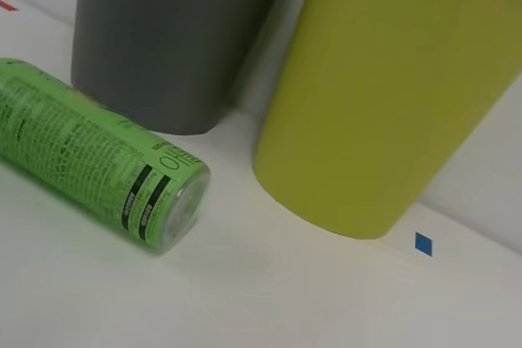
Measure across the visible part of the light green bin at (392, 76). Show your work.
Actual size ≈ 16.7 cm
Edge pixels: (289, 49), (484, 113)
Size in pixels = √((484 - 289)² + (113 - 49)²) = 205 px
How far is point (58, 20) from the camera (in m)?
0.60
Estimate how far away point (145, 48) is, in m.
0.40
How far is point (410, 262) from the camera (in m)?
0.44
